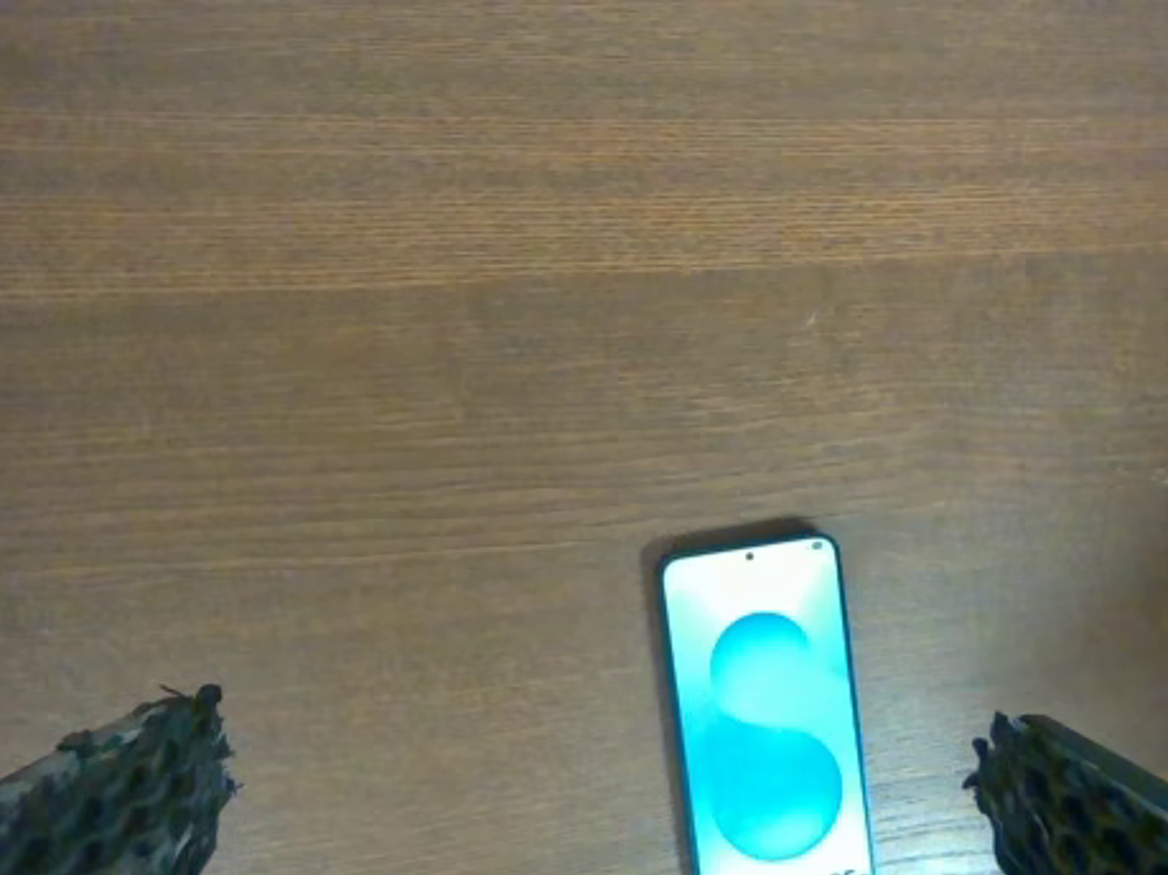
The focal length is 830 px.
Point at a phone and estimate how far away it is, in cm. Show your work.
Location: (757, 634)
Edges: (679, 740), (859, 719)
Span in the image = sqrt((859 - 679)^2 + (740 - 719)^2) = 181 px
Real span: about 7.5 cm
Distance = focal length * real span / span in the image = 830 * 7.5 / 181 = 34.4 cm
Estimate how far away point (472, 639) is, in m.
0.32
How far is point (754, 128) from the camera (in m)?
0.34
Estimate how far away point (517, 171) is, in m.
0.32
